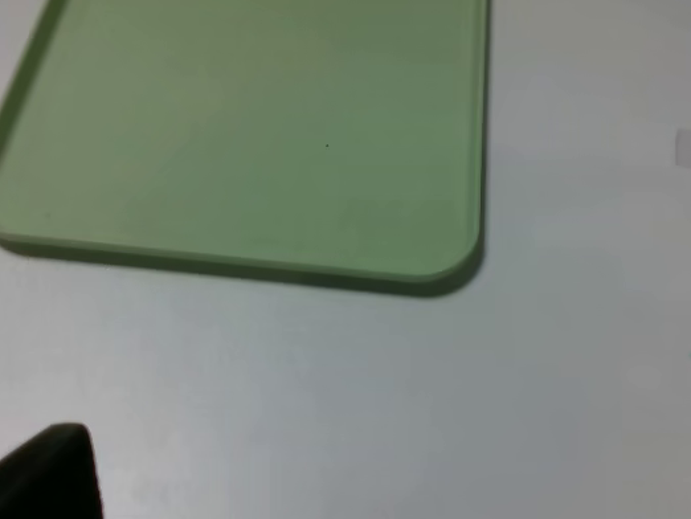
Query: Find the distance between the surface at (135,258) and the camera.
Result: 406 mm
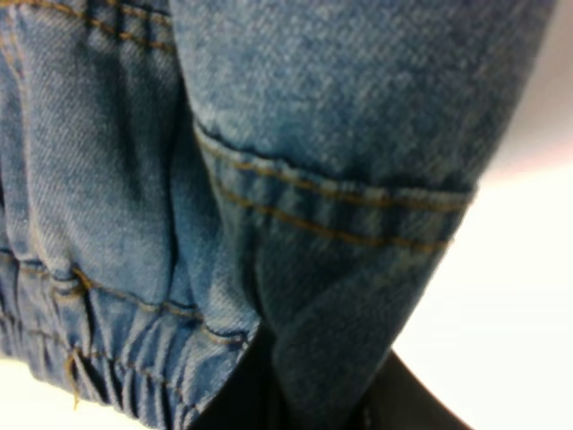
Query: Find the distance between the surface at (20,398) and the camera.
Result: 211 mm
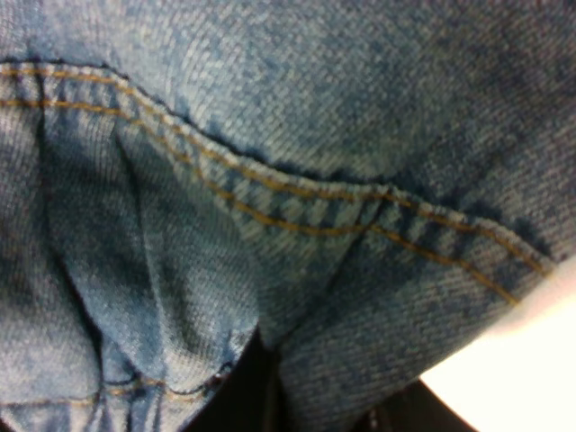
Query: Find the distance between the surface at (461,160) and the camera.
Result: 87 mm
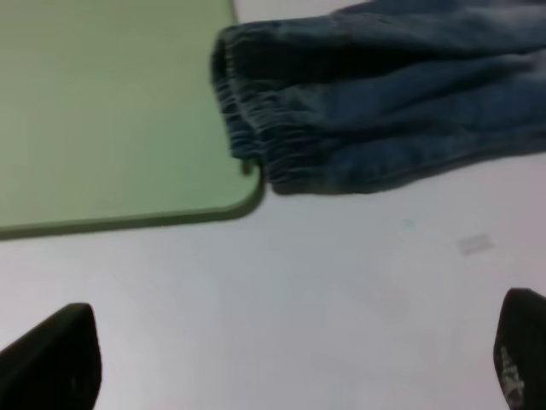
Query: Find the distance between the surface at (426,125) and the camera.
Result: 431 mm
